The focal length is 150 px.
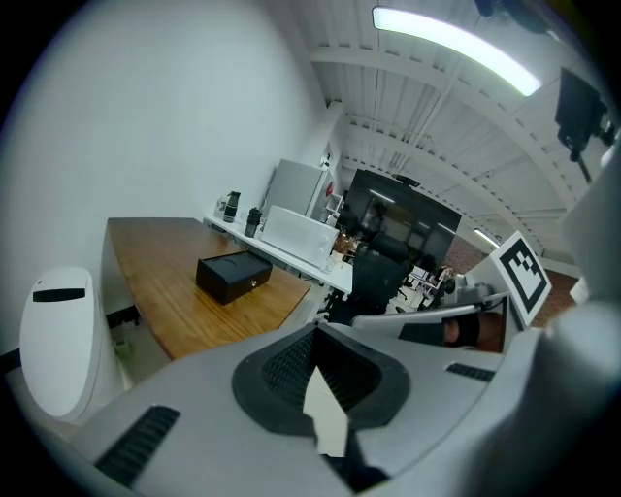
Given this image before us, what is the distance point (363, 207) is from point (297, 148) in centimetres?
112.9

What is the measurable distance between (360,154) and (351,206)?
8.937 ft

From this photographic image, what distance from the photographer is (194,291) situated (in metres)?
0.352

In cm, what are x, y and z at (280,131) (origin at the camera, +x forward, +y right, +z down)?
(124.1, -33.4, -122.0)

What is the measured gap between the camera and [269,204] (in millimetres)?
1452

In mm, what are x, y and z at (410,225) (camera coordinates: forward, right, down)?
(1286, 955, -250)

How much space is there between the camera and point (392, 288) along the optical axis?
119.5 centimetres

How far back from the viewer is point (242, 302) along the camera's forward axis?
16.27 inches

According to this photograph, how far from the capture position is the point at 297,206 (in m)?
1.389

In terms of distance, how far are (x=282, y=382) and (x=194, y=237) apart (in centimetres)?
86.3

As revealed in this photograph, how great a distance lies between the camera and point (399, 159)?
259.8 cm

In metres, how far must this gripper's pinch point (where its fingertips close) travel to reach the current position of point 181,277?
0.502

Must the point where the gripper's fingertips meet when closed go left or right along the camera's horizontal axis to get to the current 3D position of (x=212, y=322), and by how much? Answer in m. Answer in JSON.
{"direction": "left", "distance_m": 0.253}

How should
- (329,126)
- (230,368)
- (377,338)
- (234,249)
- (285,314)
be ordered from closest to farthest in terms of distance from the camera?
(230,368) < (377,338) < (285,314) < (234,249) < (329,126)

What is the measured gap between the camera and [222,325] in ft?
0.997

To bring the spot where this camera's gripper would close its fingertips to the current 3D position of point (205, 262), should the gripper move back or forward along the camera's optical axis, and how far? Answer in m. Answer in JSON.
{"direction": "forward", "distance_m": 0.261}

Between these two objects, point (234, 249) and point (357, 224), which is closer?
point (234, 249)

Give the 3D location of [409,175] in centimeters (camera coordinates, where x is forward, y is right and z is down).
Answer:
(299.0, 234.8, -185.4)

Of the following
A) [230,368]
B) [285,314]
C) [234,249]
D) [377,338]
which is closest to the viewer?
[230,368]

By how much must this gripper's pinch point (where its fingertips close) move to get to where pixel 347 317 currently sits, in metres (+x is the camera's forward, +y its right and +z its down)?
(0.942, 0.252, 0.457)

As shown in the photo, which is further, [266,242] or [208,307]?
[266,242]

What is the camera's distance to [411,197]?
1255mm

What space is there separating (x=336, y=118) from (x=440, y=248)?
86.79 inches

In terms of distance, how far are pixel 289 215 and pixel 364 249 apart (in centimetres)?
72.5

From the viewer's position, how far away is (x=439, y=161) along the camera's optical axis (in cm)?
188.3

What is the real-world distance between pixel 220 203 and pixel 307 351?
126.8 cm

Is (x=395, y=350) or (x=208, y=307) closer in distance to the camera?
(x=395, y=350)
